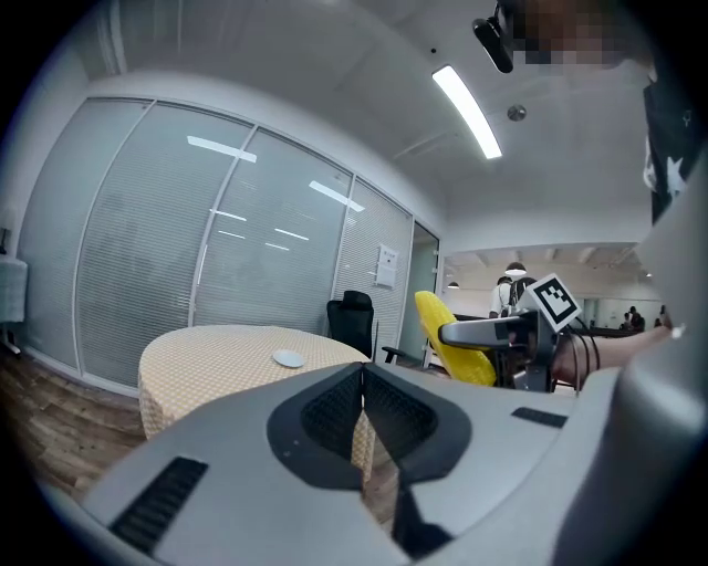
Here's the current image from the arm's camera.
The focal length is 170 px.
**Question:** farther from camera: point (253, 285) or point (335, 200)?
**Answer:** point (335, 200)

**Question:** farther from camera: point (398, 194) or point (409, 335)?
**Answer:** point (409, 335)

**Question:** farther from camera: point (304, 278) or point (491, 232)?
**Answer:** point (491, 232)

**Question:** How far is point (398, 194) to point (335, 200)? No need to be exact.
**Answer:** 3 ft

**Question:** Please report the distance between the lens and point (333, 165). No need to be exact.
**Answer:** 5 ft

